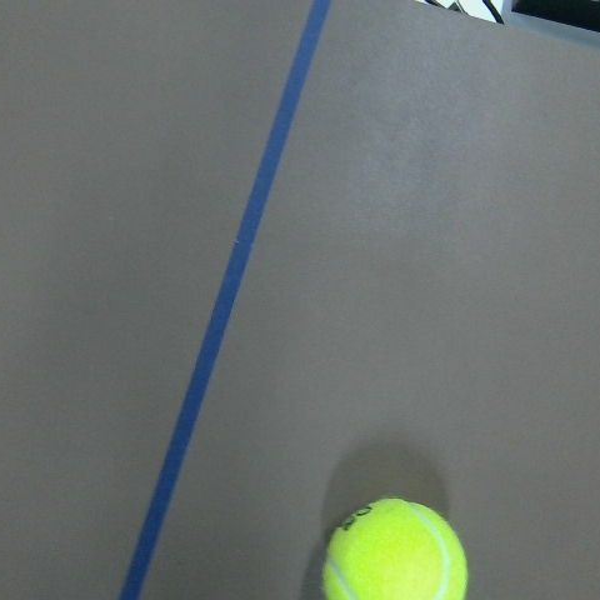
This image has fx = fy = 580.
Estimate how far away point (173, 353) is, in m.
0.322
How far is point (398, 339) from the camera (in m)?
0.328
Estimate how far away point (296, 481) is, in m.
0.320
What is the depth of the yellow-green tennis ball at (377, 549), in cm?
28.3
